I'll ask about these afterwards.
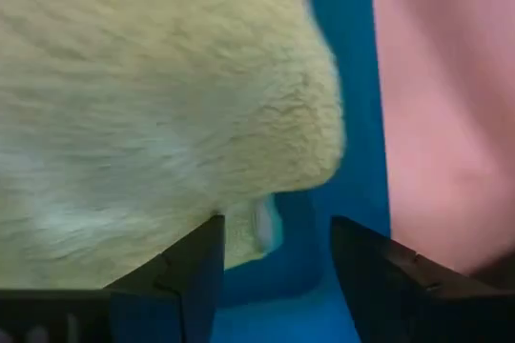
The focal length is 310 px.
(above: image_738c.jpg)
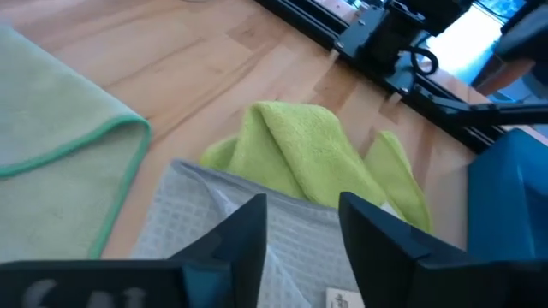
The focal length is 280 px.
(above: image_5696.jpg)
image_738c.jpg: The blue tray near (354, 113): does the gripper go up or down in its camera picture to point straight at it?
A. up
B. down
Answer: A
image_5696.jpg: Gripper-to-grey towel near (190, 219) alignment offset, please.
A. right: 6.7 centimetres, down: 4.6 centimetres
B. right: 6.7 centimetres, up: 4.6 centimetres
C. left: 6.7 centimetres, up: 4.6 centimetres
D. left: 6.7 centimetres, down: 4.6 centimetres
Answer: D
